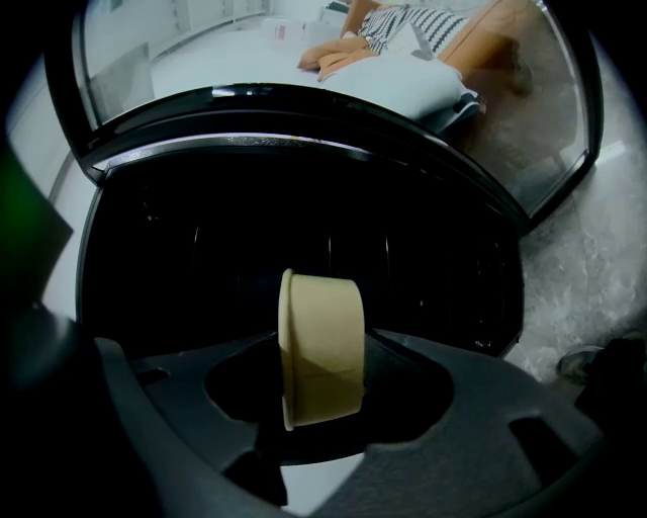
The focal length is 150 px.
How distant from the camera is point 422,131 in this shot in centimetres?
11.4

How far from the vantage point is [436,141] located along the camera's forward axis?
0.389ft

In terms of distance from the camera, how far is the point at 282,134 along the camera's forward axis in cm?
10.5

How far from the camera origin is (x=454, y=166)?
131mm
